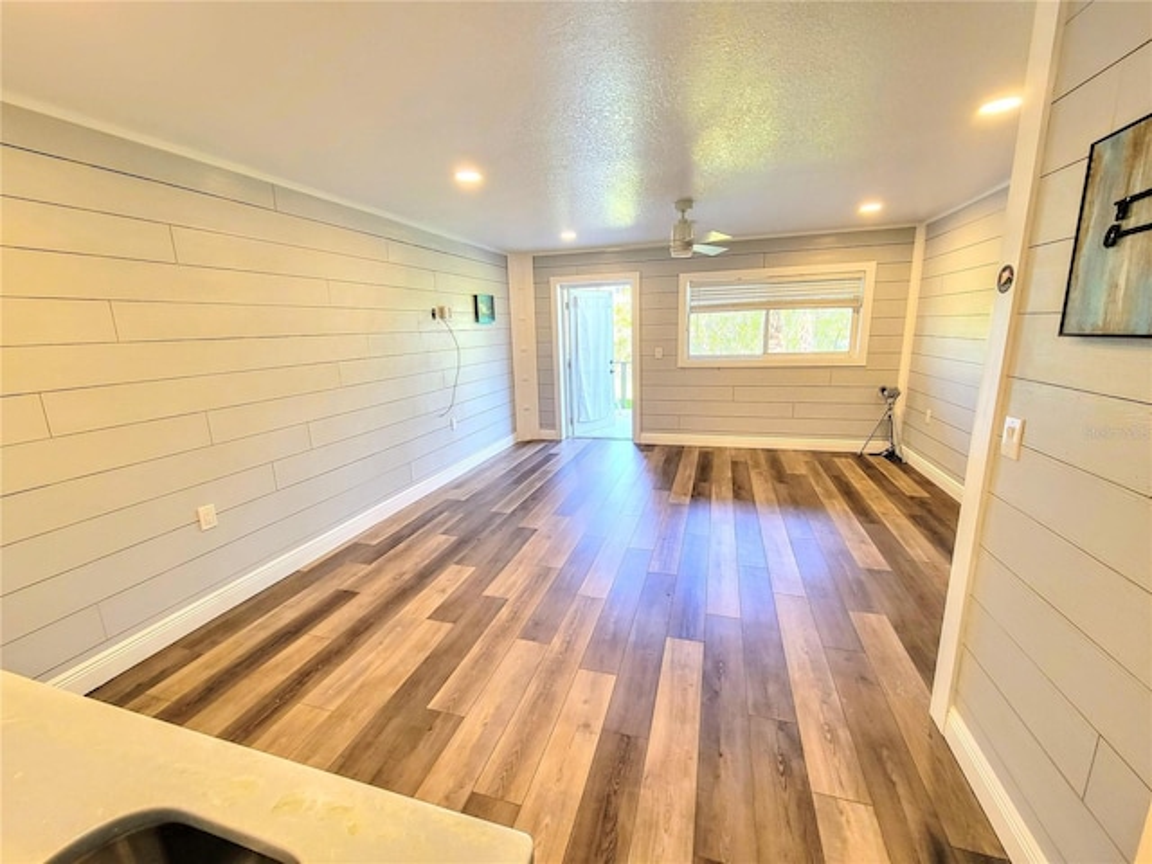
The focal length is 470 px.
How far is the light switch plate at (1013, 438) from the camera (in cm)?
131.5
